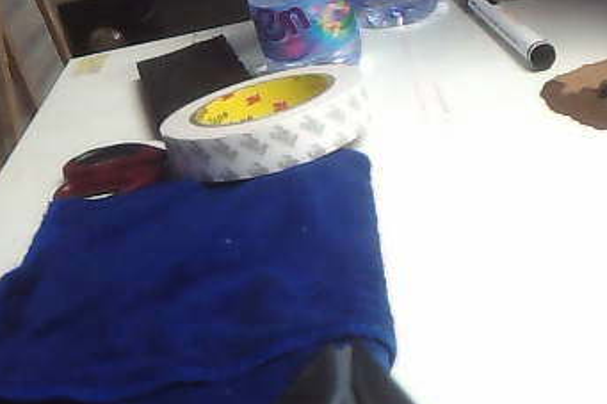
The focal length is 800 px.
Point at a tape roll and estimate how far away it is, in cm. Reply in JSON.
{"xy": [264, 121], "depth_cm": 41.6}
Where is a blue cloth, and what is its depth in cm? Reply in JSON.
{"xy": [148, 346], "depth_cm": 32.9}
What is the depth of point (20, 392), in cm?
31.9
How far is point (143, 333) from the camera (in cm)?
33.6
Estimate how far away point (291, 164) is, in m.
0.420
